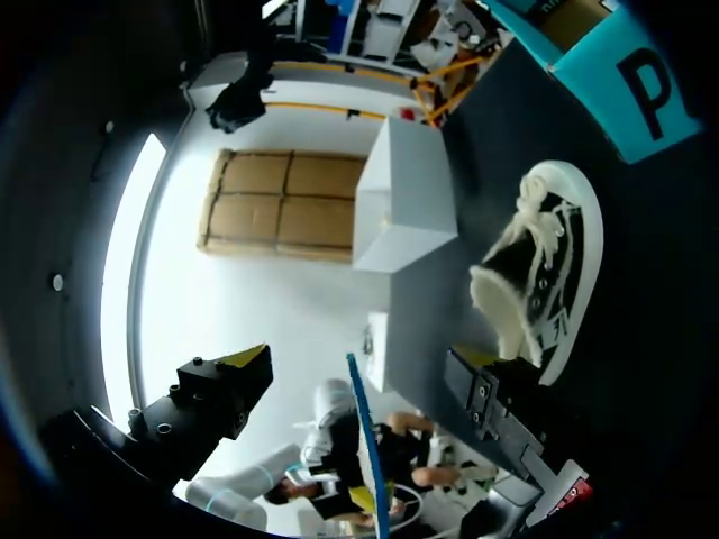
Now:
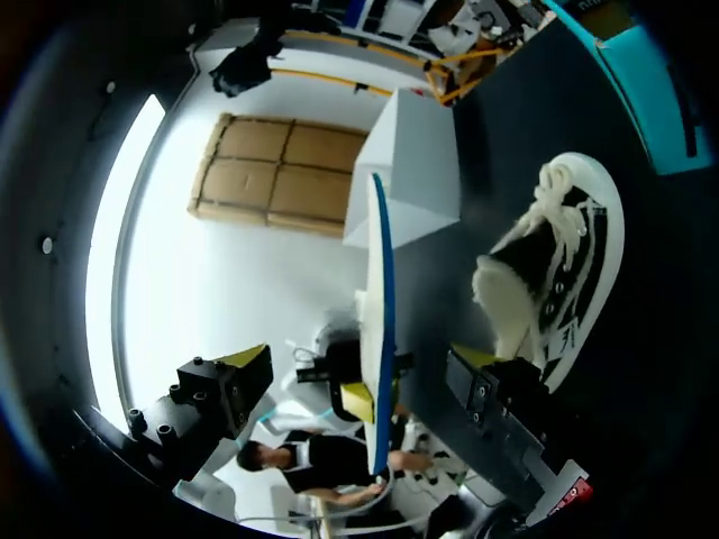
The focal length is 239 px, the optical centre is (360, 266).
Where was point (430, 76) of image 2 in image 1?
[418, 94]
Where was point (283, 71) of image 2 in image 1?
[277, 104]
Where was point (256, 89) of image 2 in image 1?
[252, 124]
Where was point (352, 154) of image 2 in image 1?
[352, 180]
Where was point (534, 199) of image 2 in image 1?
[516, 209]
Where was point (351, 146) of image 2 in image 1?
[350, 172]
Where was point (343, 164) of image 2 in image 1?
[344, 191]
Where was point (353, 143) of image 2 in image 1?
[352, 169]
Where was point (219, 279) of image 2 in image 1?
[233, 311]
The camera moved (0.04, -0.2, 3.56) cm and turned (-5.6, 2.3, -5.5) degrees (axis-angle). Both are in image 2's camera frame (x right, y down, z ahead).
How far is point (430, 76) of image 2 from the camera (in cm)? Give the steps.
Match in image 1: (418, 94)
Lens distortion: too large to triangulate
Depth by eye ≈ 143.2 cm
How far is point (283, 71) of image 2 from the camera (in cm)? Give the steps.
Match in image 1: (277, 104)
Lens distortion: too large to triangulate
Depth by eye ≈ 102.1 cm
